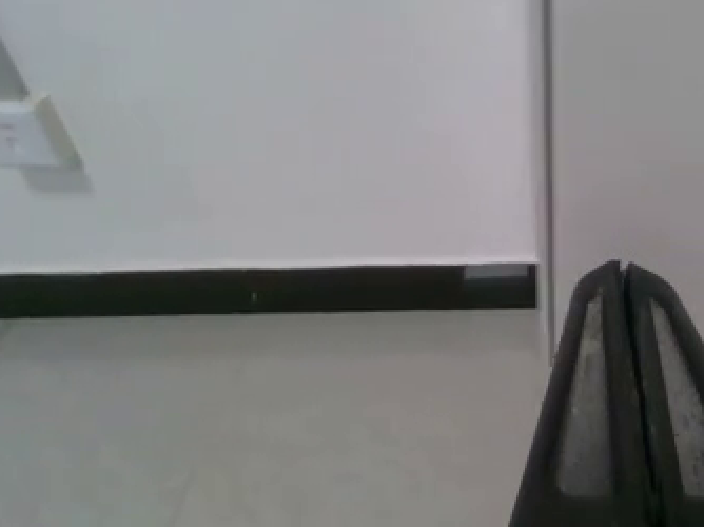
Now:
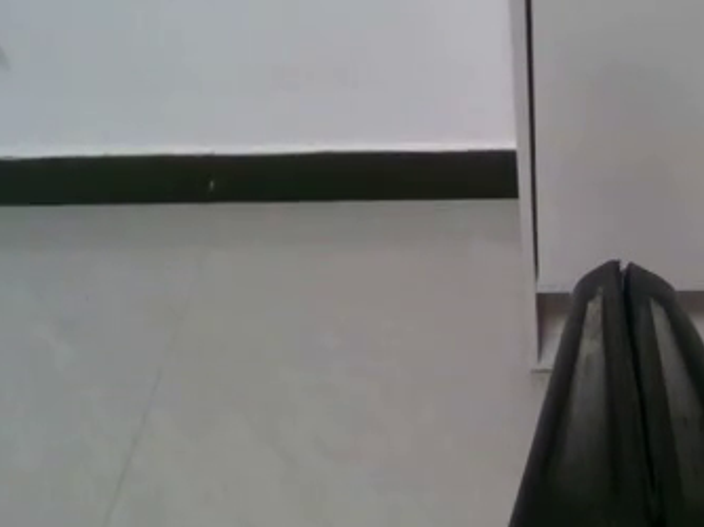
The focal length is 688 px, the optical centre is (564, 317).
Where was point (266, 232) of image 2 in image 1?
[303, 338]
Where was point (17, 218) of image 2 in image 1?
[76, 327]
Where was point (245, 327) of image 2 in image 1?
[281, 423]
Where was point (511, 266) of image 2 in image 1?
[529, 367]
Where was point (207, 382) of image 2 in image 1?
[243, 473]
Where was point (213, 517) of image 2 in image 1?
out of view
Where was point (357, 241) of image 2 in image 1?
[386, 345]
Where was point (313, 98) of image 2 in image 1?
[353, 218]
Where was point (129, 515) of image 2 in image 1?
out of view
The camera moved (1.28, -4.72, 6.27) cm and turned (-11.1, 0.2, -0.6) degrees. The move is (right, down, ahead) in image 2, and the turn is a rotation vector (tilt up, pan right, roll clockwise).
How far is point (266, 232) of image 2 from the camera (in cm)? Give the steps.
In image 1: (303, 338)
Lens distortion: small
With the camera's turn undone = (303, 338) rotated by (11.1, -0.2, 0.6) degrees = (297, 201)
Disparity in x = 297 - 266 = 31 px
Pixels from centre = 297 - 564 = -267 px
Depth = (focal length * move right - pixels from centre * move ahead) / disparity = (688 * 1.28 - (-267) * 6.27) / 31 = (880.64 - (-1674.09)) / 31 = 2554.73 / 31 = 82.4 cm
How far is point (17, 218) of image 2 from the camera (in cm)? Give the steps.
In image 1: (76, 327)
Lens distortion: small
With the camera's turn undone = (76, 327) rotated by (11.1, -0.2, 0.6) degrees = (65, 187)
Disparity in x = 65 - 17 = 48 px
Pixels from centre = 65 - 564 = -499 px
Depth = (focal length * move right - pixels from centre * move ahead) / disparity = (688 * 1.28 - (-499) * 6.27) / 48 = (880.64 - (-3128.73)) / 48 = 4009.37 / 48 = 83.5 cm
